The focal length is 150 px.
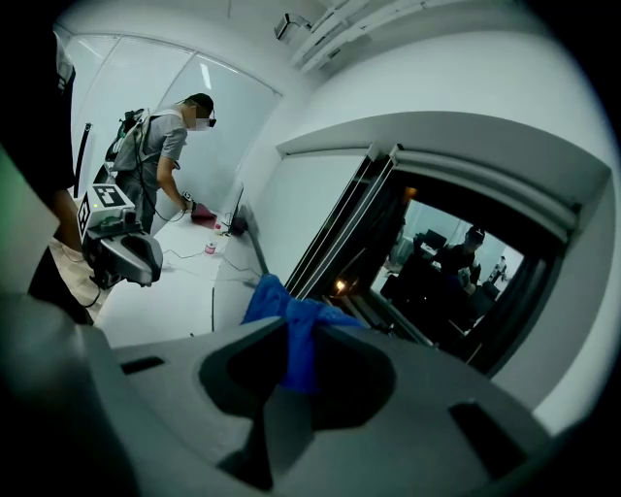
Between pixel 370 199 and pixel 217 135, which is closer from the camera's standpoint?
pixel 370 199

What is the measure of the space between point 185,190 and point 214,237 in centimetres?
112.9

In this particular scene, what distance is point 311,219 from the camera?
0.802m

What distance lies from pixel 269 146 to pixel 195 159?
0.844 metres

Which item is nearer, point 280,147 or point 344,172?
point 344,172

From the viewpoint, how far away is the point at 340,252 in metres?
0.670

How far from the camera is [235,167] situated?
145.6 cm

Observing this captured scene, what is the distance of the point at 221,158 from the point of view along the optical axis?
135.2 cm

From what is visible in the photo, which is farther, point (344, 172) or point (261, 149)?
point (261, 149)

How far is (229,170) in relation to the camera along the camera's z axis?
4.735 feet

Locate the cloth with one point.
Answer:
(290,326)

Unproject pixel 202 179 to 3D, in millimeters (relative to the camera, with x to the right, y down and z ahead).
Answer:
(-1139, -761, 1361)

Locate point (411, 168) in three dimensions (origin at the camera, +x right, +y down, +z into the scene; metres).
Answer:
(0.433, -0.316, 0.468)

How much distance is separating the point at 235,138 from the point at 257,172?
1.521 feet

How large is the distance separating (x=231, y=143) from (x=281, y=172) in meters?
0.674

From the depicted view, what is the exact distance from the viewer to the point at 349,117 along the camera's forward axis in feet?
1.770

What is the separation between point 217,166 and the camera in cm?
137.3

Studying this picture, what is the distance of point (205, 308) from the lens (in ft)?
1.735
